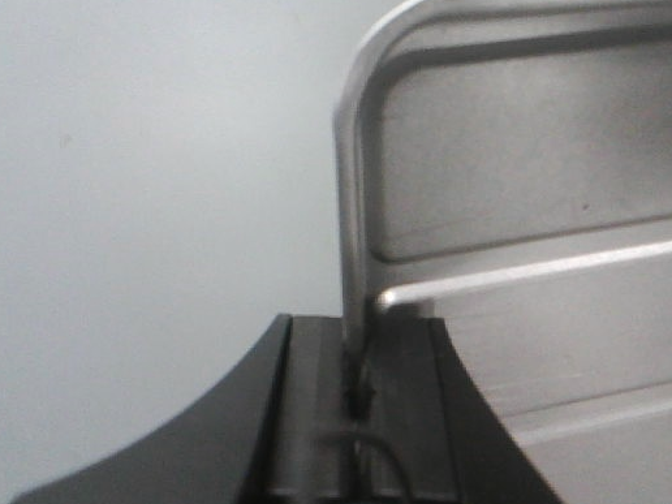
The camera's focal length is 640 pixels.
[request] Which is closest to the camera between the spot at <456, 378> and the silver tray at <571, 199>?
A: the silver tray at <571, 199> B: the spot at <456, 378>
[reply] B
[request] Not the pixel distance, the real one: how far is the spot at <456, 378> from the silver tray at <571, 199>?
A: 61 millimeters B: 93 millimeters
[reply] A
[request] Is it the case that the spot at <340, 99> is closer to the camera than the spot at <520, 189>?
A: Yes B: No
[reply] A
[request] The spot at <375, 362> closer than 60 millimeters to the lens?
A: Yes B: No
[reply] B
[request] Depth to the spot at <515, 73>, please.
A: 124 millimeters B: 220 millimeters C: 697 millimeters D: 392 millimeters
[reply] A
